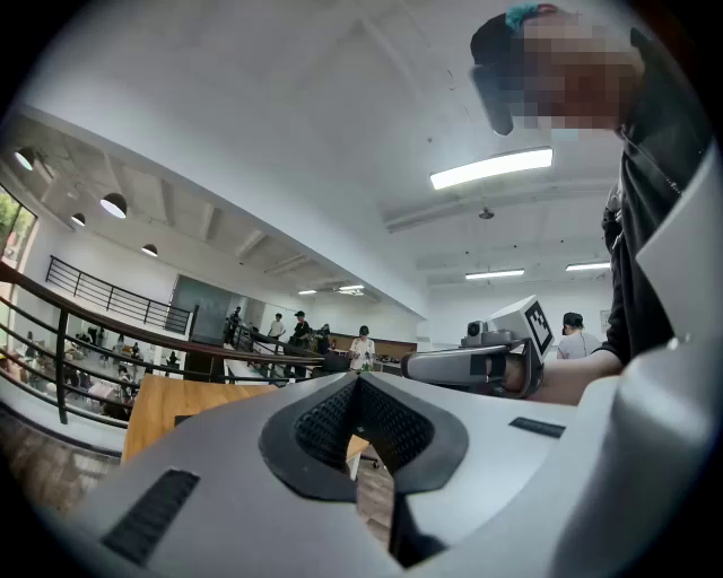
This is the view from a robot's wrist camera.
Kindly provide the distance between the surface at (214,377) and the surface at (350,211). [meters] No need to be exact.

My estimate is 2.34 meters.

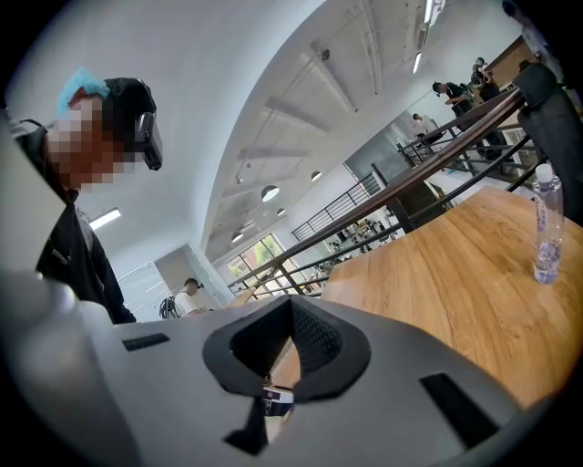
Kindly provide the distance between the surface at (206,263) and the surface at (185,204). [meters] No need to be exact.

My estimate is 1.27 meters.

